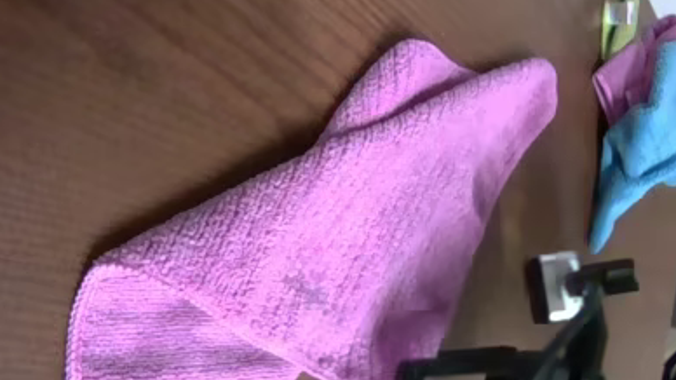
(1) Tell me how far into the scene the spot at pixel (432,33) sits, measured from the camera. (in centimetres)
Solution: Approximately 35.5cm.
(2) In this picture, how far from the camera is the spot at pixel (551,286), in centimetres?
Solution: Close to 32.4cm.
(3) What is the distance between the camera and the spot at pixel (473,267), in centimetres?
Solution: Estimated at 40.5cm.
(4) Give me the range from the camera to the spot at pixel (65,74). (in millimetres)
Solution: Maybe 211mm.
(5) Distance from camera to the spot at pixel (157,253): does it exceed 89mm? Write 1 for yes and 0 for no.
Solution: 1
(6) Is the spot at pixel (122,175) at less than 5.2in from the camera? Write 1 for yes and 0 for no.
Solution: 0
